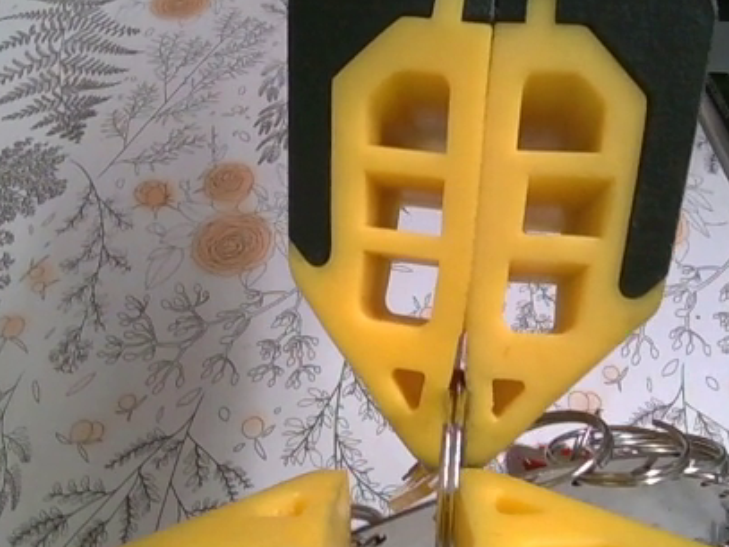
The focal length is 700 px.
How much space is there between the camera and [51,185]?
37.0 centimetres

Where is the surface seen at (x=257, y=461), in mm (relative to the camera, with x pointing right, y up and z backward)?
(-42, -73, -277)

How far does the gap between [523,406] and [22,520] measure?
0.239m

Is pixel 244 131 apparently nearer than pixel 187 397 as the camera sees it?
No

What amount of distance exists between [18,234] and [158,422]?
135 millimetres

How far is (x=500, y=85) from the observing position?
87 mm

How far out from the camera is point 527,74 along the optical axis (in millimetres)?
86

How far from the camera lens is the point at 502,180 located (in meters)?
0.090

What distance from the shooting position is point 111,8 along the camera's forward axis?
465 millimetres

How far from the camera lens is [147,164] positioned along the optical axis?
1.235 feet

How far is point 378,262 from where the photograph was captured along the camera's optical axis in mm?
102

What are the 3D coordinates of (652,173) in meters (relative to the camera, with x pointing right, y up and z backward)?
(0.037, 0.013, -0.087)

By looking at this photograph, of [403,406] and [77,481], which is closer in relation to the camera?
[403,406]

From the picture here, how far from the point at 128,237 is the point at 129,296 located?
0.036 metres

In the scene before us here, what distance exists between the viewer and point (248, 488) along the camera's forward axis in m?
0.271

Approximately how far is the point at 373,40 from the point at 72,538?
0.242 m

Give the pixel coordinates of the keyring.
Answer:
(448,468)
